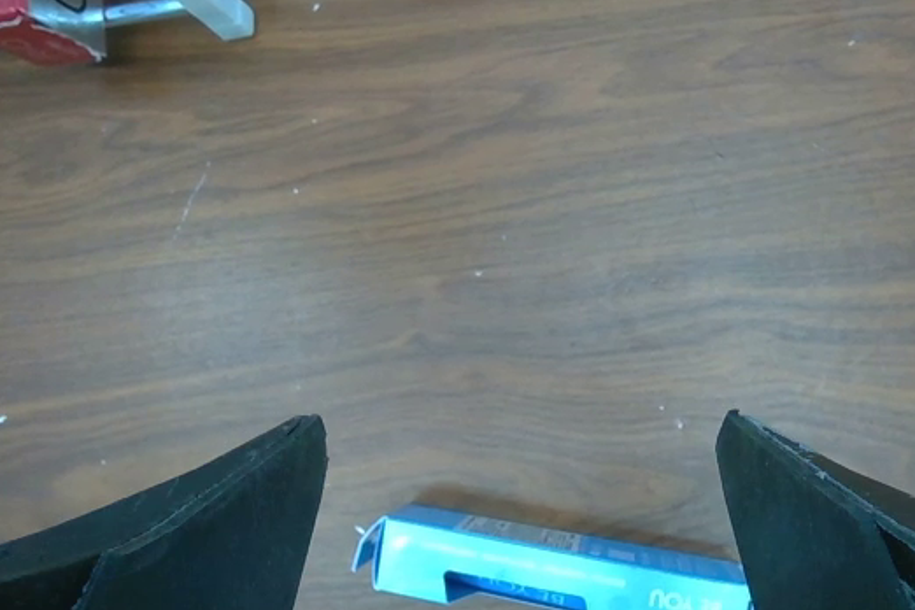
Centering the tool tip on the blue carton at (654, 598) calls for a sideways translation of 2 inches to the right.
The distance from the camera to the blue carton comes out to 11 inches.
